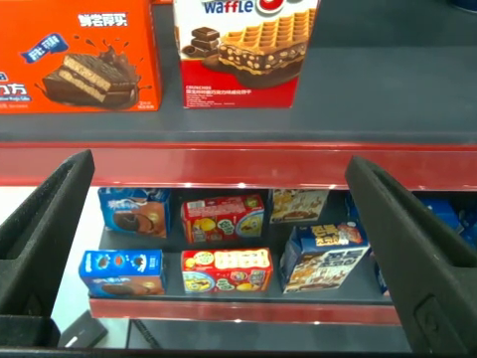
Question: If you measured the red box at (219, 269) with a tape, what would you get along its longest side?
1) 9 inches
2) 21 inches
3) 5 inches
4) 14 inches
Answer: 3

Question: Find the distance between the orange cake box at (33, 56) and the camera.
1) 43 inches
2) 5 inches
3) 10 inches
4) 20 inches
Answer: 3

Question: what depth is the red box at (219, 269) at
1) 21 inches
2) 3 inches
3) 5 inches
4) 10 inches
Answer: 1

